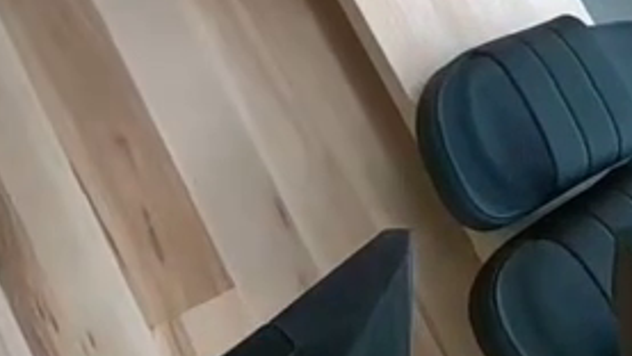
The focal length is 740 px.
Which has more distance from the camera: point (462, 252) or point (21, 33)?
Answer: point (462, 252)
How far back from the lens is point (498, 254)? Answer in mm.
Answer: 358
How far off is point (76, 12) from whoever took this picture? Answer in mm.
Answer: 386
Point (188, 65) is how far from the camera? Answer in mm.
Answer: 403
